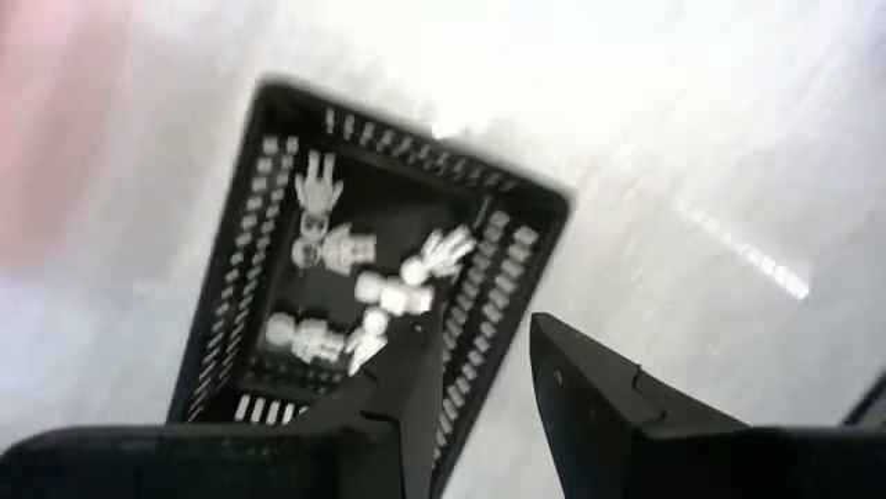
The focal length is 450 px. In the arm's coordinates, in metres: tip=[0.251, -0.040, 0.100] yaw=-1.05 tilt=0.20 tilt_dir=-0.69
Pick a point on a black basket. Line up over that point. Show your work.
Black basket: at (422, 187)
Going straight down, the gripper lands at: (429, 237)
Gap right in the picture ~ -0.002 m
Gap up in the picture ~ 0.022 m
Picture right, in the arm's axes = (cos(yaw), sin(yaw)) = (cos(-1.05), sin(-1.05)) = (0.498, -0.867)
Picture up, in the arm's axes = (-sin(yaw), cos(yaw)) = (0.867, 0.498)
Move = gap right * picture right + gap up * picture up = -0.002 * (0.498, -0.867) + 0.022 * (0.867, 0.498) = (0.018, 0.013) m
New position = tip + move = (0.251, -0.040) + (0.018, 0.013) = (0.269, -0.027) m
Distance to move = sqrt(0.018**2 + 0.013**2) = 0.022 m
Lined up already (within 0.02 m)? 0.022 >= 0.02, so no
